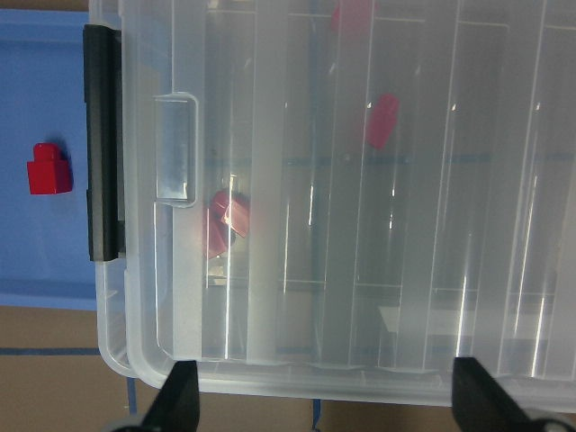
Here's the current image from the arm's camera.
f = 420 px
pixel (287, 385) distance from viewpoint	305 millimetres
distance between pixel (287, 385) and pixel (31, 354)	400 millimetres
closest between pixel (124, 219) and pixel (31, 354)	Pixel (124, 219)
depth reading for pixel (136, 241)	311 millimetres
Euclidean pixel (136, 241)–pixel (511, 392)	292 millimetres
